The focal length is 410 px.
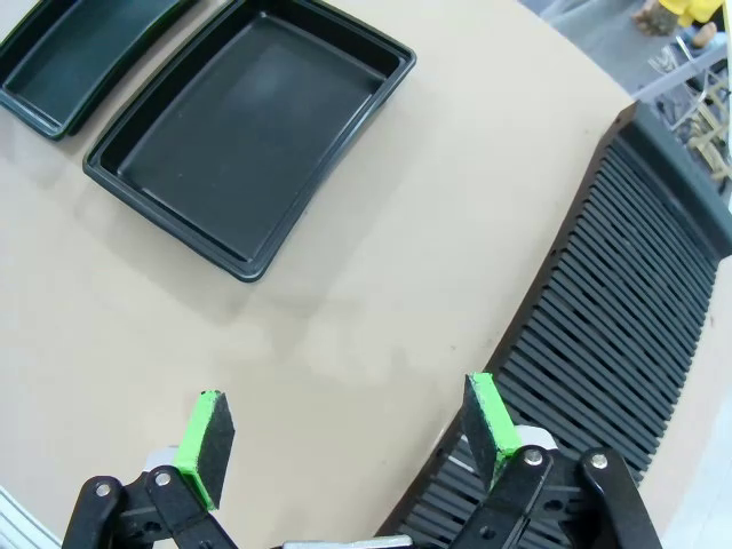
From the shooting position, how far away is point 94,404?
0.213m

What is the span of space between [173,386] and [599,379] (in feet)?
0.930

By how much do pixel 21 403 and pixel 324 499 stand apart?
21.6cm

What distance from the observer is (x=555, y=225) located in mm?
290

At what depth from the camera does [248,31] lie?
0.856ft

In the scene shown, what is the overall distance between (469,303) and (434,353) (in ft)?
0.135

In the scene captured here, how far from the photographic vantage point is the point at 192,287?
23.5 cm

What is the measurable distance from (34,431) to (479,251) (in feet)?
1.085

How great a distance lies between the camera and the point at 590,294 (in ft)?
0.865

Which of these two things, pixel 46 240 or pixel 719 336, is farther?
pixel 719 336

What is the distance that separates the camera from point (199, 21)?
25.7cm

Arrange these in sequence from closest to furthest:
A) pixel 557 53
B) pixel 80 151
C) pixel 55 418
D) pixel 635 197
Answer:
pixel 55 418 < pixel 80 151 < pixel 635 197 < pixel 557 53

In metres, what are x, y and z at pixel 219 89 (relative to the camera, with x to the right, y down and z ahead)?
(-0.102, -0.133, 0.251)

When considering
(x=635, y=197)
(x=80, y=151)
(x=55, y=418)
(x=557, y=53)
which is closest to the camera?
(x=55, y=418)

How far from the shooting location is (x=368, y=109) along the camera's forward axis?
240 millimetres

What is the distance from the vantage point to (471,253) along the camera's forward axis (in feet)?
0.894

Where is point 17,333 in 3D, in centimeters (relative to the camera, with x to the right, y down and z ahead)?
(-23.5, 3.3, 20.6)

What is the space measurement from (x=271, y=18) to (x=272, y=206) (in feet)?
0.511

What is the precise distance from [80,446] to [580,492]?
0.892ft

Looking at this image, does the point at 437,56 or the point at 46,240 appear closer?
the point at 46,240

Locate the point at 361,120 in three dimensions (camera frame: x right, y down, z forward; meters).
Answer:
(-0.003, -0.099, 0.238)

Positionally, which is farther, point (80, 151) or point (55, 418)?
point (80, 151)

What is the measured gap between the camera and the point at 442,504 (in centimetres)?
22.5
